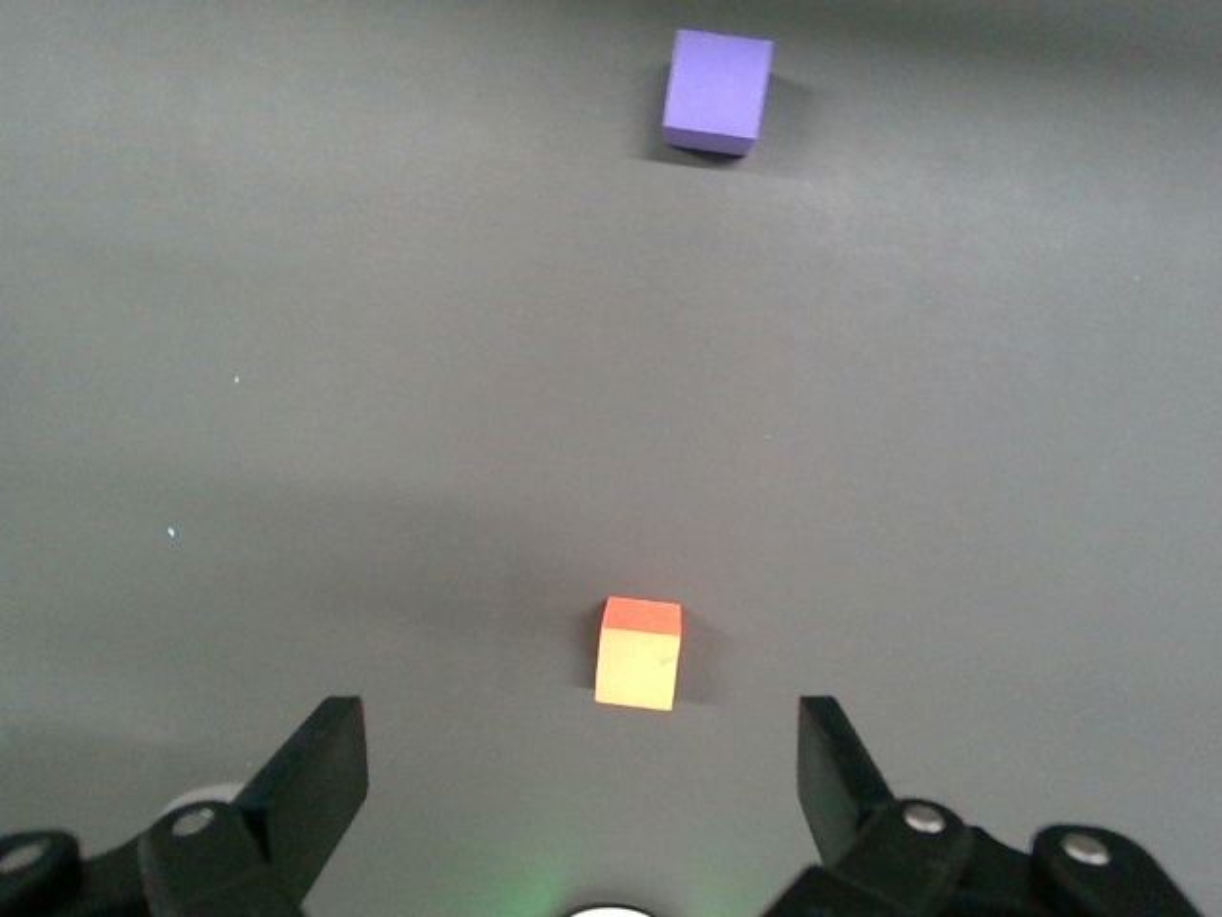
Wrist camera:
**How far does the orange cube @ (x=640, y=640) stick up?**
5.8 cm

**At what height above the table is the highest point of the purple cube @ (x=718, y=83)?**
6.0 cm

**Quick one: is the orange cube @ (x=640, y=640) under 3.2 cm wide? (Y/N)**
N

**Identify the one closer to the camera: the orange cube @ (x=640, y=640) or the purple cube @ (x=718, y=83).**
the purple cube

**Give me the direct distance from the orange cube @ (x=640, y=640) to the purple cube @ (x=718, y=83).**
39.1 cm

